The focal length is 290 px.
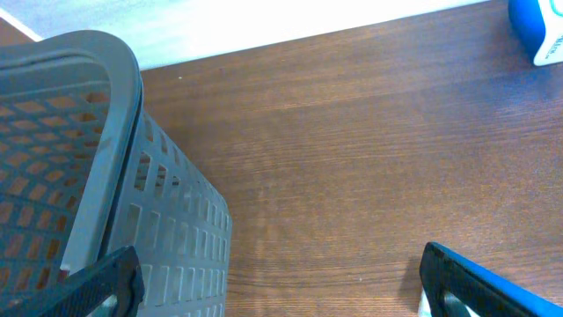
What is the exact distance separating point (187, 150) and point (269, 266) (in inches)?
9.60

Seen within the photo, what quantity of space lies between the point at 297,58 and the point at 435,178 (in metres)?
0.304

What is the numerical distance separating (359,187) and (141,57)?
502 mm

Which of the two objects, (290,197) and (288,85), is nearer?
(290,197)

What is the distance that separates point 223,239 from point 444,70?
1.351 feet

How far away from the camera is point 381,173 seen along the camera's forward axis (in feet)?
1.308

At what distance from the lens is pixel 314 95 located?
47.6cm

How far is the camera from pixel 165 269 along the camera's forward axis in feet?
0.727

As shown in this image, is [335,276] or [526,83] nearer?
[335,276]

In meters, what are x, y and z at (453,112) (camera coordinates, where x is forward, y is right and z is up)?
(0.408, 0.245, 0.068)

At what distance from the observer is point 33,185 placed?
37.3cm

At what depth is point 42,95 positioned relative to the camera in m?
0.235

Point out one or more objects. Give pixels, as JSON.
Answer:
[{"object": "grey slotted basket", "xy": [105, 114]}]

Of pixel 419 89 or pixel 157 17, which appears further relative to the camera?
pixel 157 17

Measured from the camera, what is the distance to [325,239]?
382mm

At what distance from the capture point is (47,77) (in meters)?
0.215

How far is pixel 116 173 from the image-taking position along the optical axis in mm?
149

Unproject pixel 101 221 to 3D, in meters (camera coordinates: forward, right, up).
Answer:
(0.136, -0.087, -0.030)
